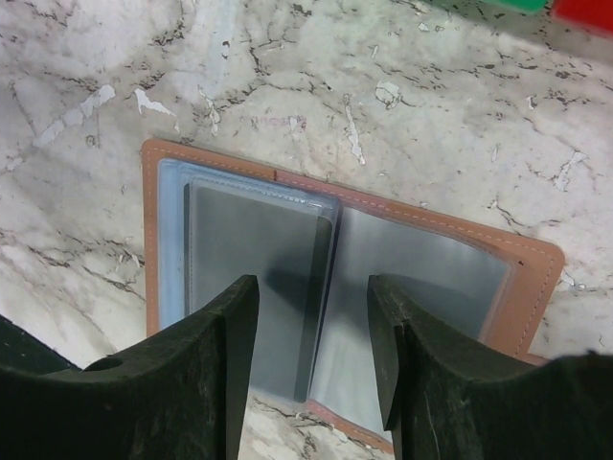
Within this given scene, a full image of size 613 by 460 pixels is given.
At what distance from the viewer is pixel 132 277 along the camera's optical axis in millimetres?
210

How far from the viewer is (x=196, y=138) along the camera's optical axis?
16.7cm

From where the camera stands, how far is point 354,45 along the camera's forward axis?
13.0 cm

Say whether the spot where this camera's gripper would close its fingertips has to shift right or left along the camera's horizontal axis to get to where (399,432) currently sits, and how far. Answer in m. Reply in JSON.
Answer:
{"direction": "right", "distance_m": 0.019}

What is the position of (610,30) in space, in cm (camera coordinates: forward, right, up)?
(7.6, 5.9, 3.9)

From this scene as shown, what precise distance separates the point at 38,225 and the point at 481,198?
22.1cm

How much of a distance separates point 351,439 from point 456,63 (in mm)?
160

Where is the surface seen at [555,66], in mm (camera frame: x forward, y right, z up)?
(109, 68, 45)

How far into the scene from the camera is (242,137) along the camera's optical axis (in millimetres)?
158

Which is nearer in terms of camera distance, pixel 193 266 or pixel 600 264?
pixel 600 264

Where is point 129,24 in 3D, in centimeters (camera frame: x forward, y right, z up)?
(16.3, -6.7, 7.9)

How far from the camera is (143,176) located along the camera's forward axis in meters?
0.185

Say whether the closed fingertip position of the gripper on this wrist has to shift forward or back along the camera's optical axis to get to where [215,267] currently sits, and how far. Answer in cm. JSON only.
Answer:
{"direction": "forward", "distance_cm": 2.0}

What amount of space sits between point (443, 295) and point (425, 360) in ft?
0.224

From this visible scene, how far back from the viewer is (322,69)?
137mm

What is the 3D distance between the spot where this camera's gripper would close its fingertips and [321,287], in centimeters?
0.4

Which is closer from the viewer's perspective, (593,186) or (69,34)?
(593,186)

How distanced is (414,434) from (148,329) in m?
0.170

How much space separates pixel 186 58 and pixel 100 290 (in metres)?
0.133

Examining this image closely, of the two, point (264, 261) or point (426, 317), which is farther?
point (264, 261)

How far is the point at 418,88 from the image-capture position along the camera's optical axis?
12.6cm

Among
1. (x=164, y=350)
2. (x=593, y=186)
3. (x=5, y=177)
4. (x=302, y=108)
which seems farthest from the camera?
(x=5, y=177)

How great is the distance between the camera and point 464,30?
0.116 meters

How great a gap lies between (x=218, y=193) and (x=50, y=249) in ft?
0.427

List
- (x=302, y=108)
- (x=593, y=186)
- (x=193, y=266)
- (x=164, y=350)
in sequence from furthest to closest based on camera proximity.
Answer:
(x=193, y=266), (x=302, y=108), (x=593, y=186), (x=164, y=350)

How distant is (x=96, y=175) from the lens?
7.77 inches

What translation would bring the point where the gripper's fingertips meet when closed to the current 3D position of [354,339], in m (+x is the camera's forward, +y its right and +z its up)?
(0.007, 0.015, -0.022)
